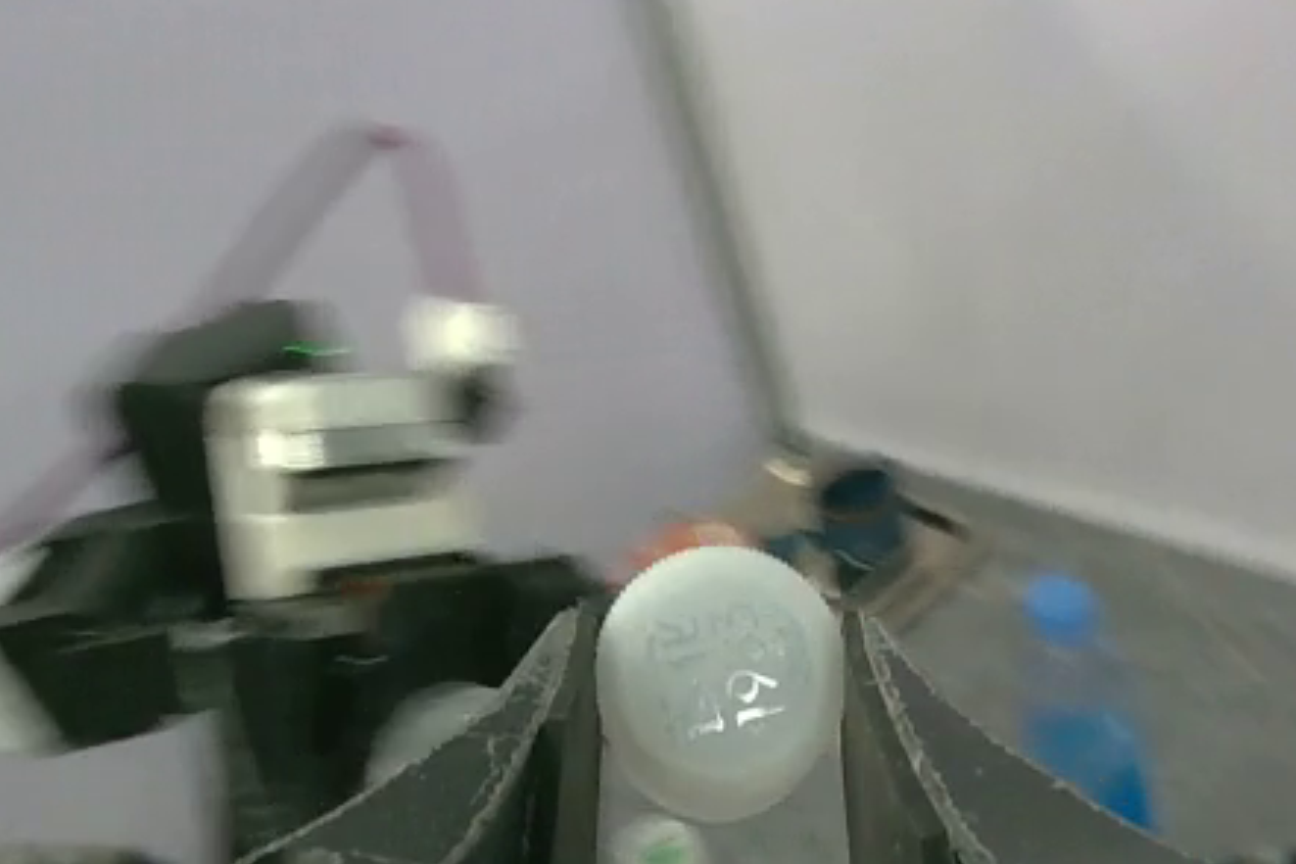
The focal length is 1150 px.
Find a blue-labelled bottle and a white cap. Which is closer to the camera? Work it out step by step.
Blue-labelled bottle: pixel (1077, 727), depth ≈ 59.1 cm
White cap: pixel (718, 650), depth ≈ 15.1 cm
Depths: 15.1 < 59.1
Closer to the camera: white cap
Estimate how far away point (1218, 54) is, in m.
0.704
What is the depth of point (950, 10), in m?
0.821
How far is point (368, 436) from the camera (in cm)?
27.0
